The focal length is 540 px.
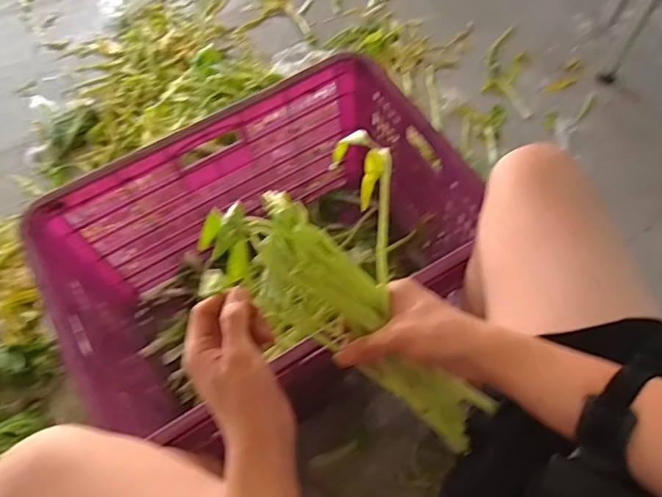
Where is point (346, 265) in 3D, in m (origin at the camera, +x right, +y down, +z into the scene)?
(0.015, 0.016, 0.510)

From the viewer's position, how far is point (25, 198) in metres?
1.336

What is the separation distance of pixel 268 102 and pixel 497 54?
771 millimetres

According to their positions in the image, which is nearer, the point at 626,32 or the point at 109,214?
the point at 109,214

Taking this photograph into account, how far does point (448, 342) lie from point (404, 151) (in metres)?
0.554

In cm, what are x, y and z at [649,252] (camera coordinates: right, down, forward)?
(68.9, 0.9, 115.2)

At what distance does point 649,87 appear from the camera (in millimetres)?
1397

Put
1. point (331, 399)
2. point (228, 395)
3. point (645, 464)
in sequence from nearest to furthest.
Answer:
1. point (645, 464)
2. point (228, 395)
3. point (331, 399)

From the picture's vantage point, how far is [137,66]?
4.772ft

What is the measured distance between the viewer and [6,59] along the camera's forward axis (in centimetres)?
151.0

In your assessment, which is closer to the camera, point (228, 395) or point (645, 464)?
point (645, 464)

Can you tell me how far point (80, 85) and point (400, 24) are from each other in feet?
2.807

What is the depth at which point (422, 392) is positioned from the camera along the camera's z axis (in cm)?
52.2

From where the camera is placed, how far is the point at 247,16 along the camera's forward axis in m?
1.542

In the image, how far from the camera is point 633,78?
1399 millimetres

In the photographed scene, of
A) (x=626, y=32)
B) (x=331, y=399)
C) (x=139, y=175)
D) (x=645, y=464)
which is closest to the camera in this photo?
(x=645, y=464)

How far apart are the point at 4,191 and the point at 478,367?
4.260ft

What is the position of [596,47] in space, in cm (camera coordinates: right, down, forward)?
(69.9, -52.9, 140.7)

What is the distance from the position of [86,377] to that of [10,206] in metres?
0.791

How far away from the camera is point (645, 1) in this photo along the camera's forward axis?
1.244m

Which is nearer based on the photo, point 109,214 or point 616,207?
point 109,214

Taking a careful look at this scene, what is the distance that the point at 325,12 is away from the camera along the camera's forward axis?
5.021ft

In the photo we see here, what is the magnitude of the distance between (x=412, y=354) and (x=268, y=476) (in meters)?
0.152
